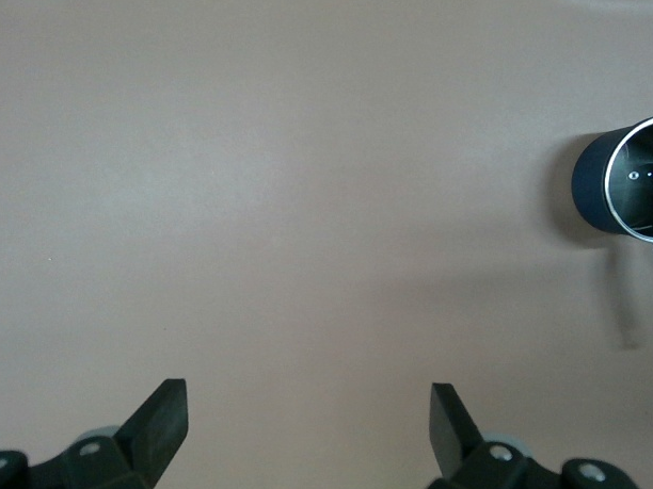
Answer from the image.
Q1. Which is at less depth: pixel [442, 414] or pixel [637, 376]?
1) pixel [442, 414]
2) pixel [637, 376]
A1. 1

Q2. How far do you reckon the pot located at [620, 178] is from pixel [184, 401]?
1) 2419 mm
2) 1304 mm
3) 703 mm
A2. 3

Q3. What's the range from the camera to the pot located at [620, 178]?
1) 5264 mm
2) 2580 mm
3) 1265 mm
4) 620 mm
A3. 4

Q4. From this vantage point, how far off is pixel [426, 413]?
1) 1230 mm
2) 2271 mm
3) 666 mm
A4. 3

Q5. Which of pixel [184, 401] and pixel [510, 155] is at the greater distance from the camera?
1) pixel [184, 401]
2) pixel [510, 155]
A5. 2

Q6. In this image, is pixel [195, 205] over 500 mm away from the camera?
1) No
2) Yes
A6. 2

